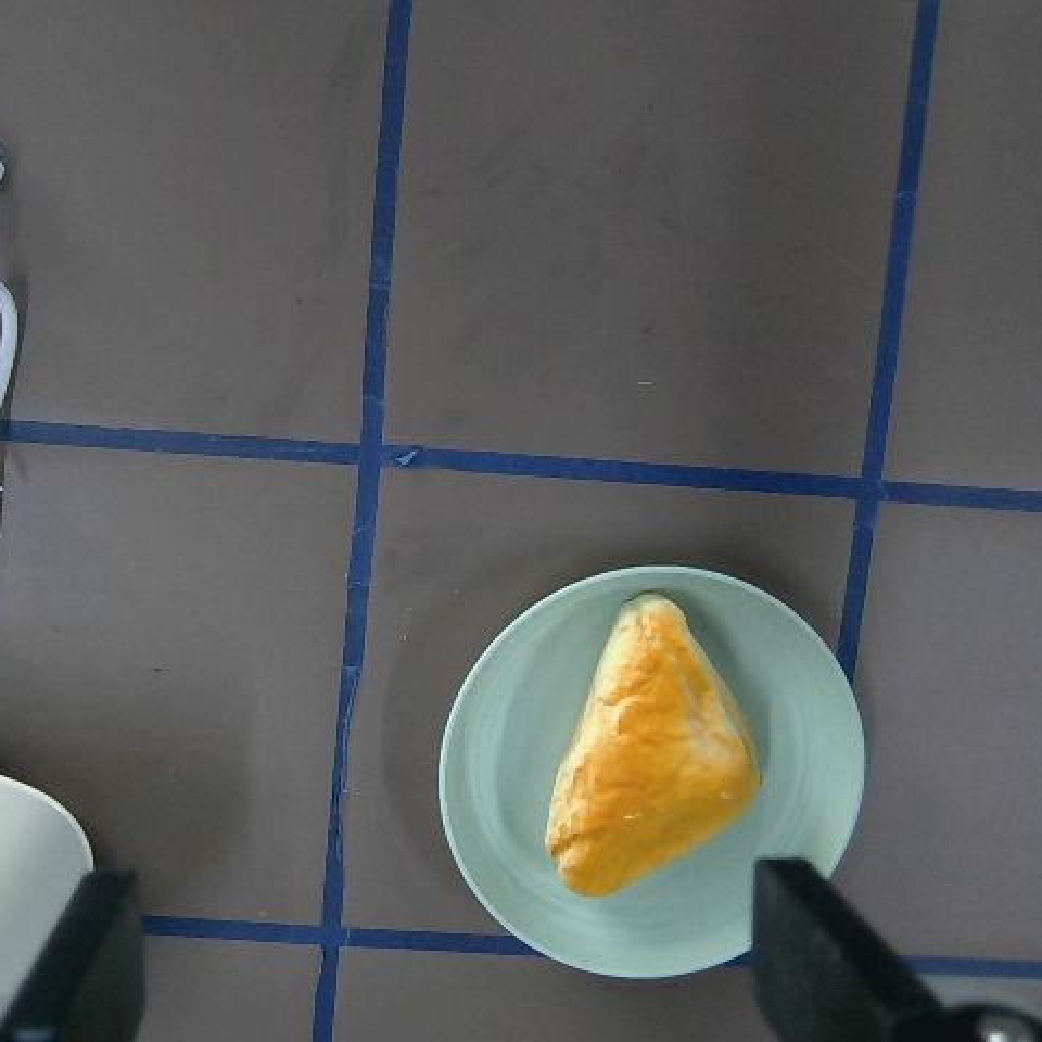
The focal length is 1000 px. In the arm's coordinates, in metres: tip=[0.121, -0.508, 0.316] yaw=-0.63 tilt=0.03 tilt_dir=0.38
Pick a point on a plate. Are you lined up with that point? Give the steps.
Plate: at (680, 921)
Where the gripper would land: (382, 598)
Error right in the image ≈ 0.143 m
Error up in the image ≈ -0.162 m
Image right, in the arm's axes = (cos(yaw), sin(yaw)) = (cos(-0.63), sin(-0.63)) = (0.808, -0.589)
Image up, in the arm's axes = (-sin(yaw), cos(yaw)) = (0.589, 0.808)
Move = error right · image right + error up · image up = 0.143 · (0.808, -0.589) + (-0.162) · (0.589, 0.808) = (0.020, -0.215) m
Target = tip + move = (0.121, -0.508) + (0.020, -0.215) = (0.141, -0.723) m
Distance to move = √(0.020² + (-0.215)²) = 0.216 m
Lined up (within 0.02 m)? 0.216 ≥ 0.02, so no
